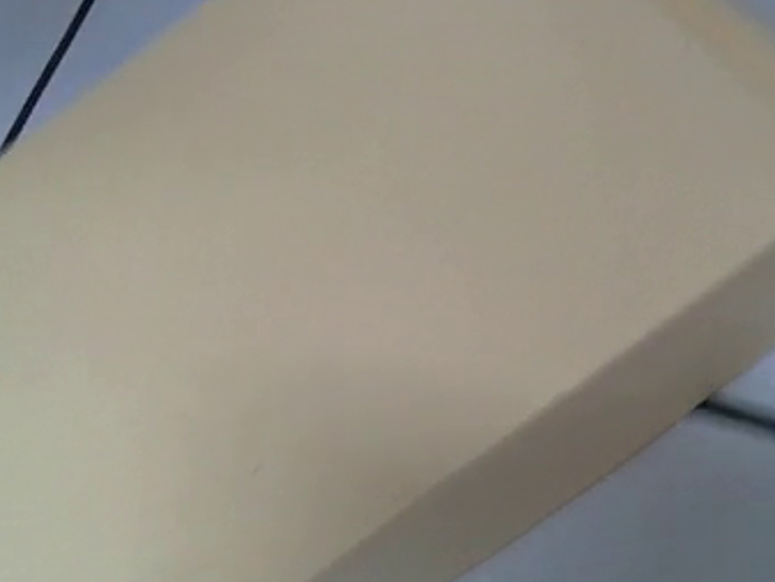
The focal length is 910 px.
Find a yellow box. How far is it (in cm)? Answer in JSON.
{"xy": [336, 297], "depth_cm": 13.9}
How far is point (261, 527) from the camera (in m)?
0.129
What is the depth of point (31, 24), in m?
0.243
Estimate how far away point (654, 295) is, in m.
0.125
